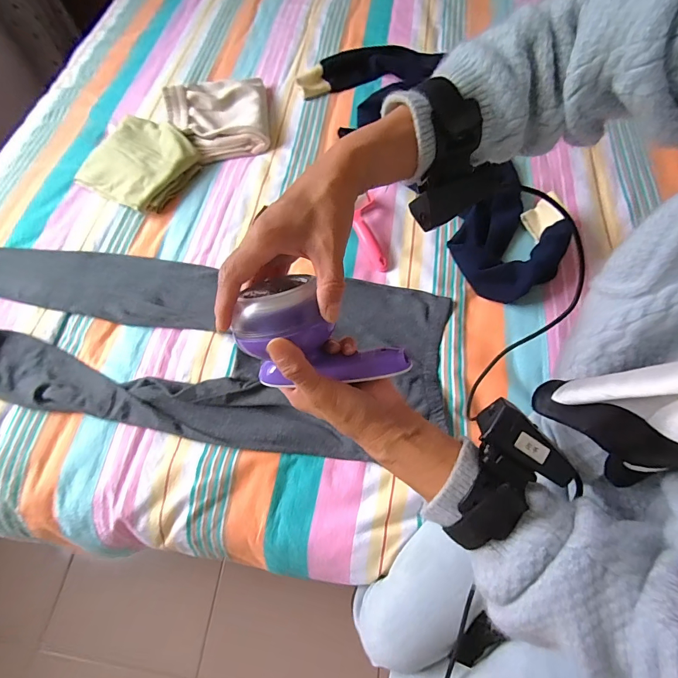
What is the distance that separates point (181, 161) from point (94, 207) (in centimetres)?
20.5

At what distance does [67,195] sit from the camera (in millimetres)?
794

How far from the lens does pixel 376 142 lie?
26.2 cm

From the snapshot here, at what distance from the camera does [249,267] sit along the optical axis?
0.855 feet

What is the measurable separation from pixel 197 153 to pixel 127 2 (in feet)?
2.62

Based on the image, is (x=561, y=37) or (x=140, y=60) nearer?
(x=561, y=37)

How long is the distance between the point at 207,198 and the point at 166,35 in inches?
24.99

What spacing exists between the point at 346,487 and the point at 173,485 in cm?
25.2

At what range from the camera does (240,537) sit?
53.3 cm

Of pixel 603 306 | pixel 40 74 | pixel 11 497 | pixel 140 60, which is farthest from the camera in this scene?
pixel 40 74

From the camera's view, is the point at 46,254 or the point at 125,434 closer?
the point at 125,434

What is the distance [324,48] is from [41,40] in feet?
3.93

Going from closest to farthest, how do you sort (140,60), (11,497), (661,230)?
(661,230)
(11,497)
(140,60)

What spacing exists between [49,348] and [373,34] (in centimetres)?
102.6

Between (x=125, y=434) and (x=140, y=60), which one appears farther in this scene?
(x=140, y=60)

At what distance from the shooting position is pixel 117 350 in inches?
25.69

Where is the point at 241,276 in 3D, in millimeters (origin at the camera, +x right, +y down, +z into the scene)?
(-68, -44, 261)

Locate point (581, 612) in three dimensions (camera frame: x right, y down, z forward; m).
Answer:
(0.140, 0.158, 0.217)

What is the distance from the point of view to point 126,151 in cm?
80.6

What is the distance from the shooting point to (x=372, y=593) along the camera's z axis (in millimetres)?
471

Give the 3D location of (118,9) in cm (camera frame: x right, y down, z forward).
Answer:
(-66.4, -99.1, 112.9)

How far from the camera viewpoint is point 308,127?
0.87m

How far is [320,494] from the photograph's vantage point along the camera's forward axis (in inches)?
20.58
